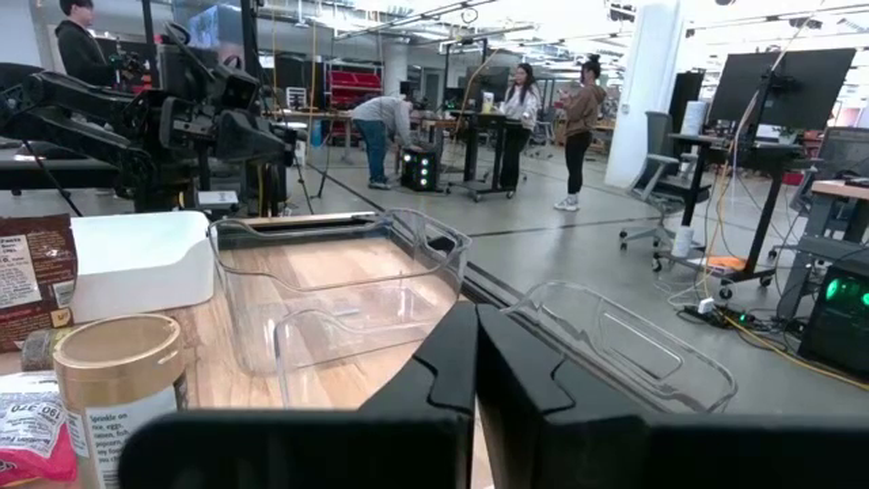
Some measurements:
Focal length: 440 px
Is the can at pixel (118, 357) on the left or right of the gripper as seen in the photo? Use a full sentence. For alignment with the can at pixel (118, 357), the direction of travel is left.
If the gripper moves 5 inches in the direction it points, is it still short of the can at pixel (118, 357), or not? no
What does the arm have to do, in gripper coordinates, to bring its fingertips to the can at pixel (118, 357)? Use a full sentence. The TCP reaches the can at pixel (118, 357) after a tool-frame translation of 7.1 inches to the left, 3.3 inches down and 4.1 inches forward.
